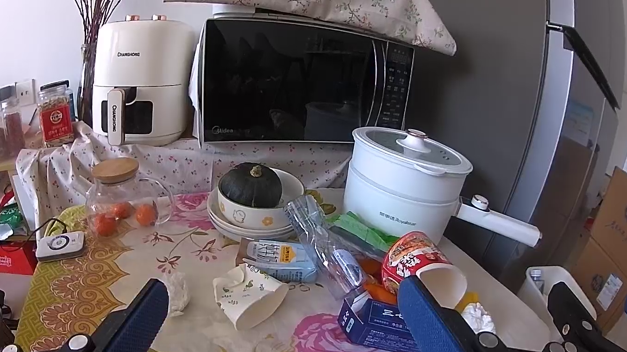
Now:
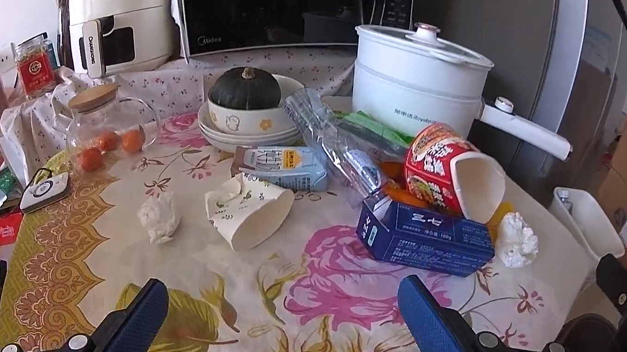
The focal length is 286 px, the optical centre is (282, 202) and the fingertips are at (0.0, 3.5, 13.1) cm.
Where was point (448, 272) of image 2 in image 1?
out of view
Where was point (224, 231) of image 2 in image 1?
[230, 314]
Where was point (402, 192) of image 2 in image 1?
[379, 287]
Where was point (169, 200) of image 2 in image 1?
[181, 280]
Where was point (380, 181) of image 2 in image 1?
[360, 278]
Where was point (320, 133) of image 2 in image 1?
[314, 236]
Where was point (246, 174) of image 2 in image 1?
[249, 265]
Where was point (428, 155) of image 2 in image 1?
[400, 263]
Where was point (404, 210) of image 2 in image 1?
[376, 307]
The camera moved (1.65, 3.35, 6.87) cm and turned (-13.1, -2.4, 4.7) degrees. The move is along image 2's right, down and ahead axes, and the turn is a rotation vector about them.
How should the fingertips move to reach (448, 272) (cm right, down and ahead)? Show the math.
Same point in image 1: out of view, so can't triangulate
Depth ≈ 25.2 cm
Right of the camera ≈ 17.1 cm
Down from the camera ≈ 7.2 cm
From the fingertips = (right, down, depth) - fingertips = (17.1, 7.2, 25.2) - (0.0, 3.5, 13.1) = (17.1, 3.7, 12.1) cm
Between the fingers? no
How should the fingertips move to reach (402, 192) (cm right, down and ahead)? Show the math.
Same point in image 1: (379, 287)
Lens distortion: too large to triangulate
Depth ≈ 32.1 cm
Right of the camera ≈ 14.4 cm
Down from the camera ≈ -1.2 cm
From the fingertips = (right, down, depth) - fingertips = (14.4, -1.2, 32.1) - (0.0, 3.5, 13.1) = (14.4, -4.7, 19.0) cm
Between the fingers? no
